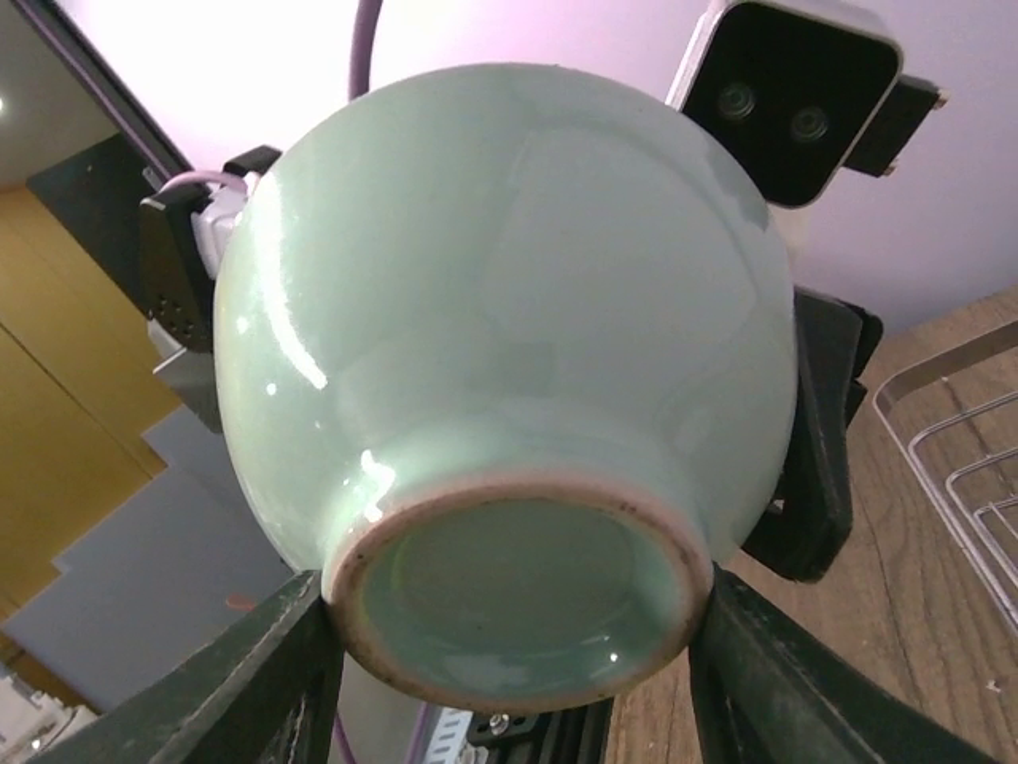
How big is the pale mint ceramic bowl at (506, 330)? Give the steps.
True span ~ 10.1 cm
Edge pixels: (489, 65), (525, 710)
Apparent span = sqrt((525 - 489)**2 + (710 - 65)**2) = 646 px
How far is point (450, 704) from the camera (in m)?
0.09
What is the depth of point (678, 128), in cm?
10.2
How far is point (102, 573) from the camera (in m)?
2.41
